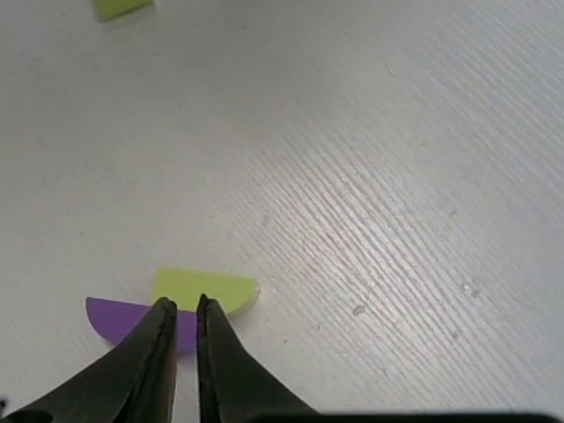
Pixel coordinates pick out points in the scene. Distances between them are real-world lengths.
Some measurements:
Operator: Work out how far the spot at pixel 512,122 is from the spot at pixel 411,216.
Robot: approx. 7.0 cm
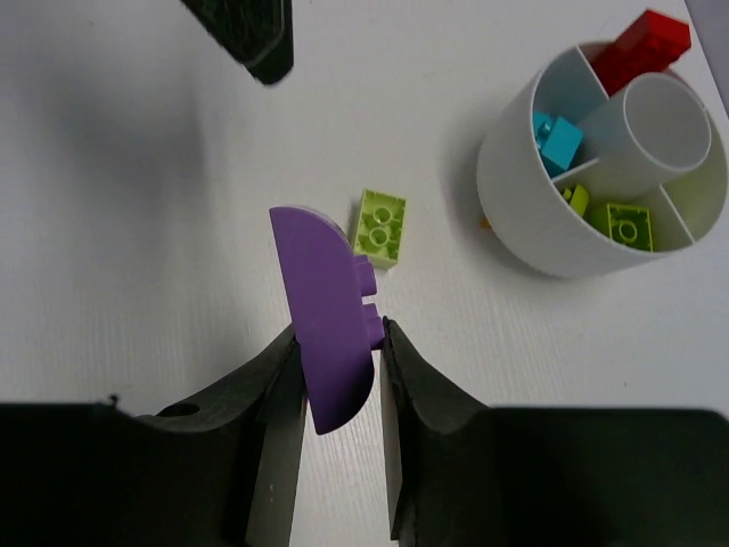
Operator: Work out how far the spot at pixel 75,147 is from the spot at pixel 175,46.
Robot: approx. 10.3 cm
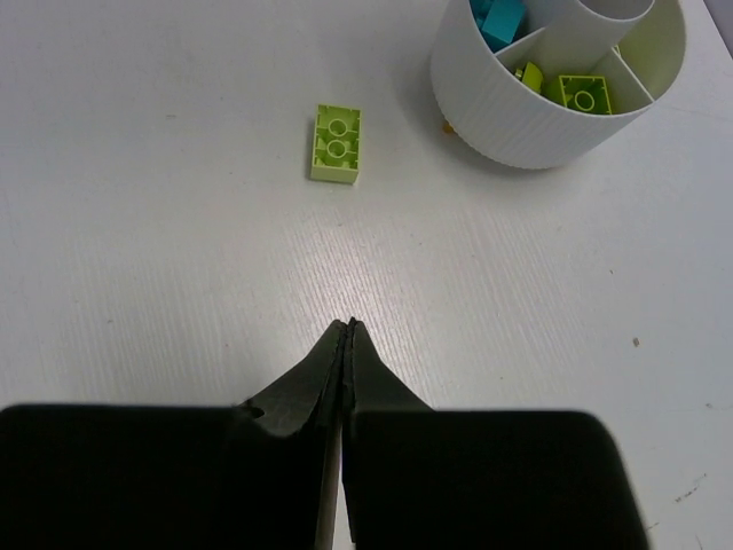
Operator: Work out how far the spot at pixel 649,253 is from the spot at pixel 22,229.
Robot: approx. 44.9 cm
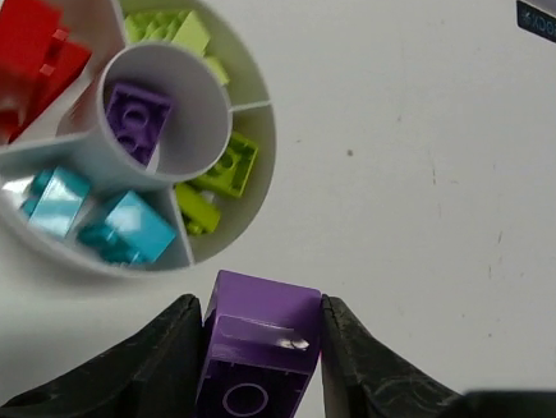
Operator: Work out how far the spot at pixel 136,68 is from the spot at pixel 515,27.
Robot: approx. 53.2 cm
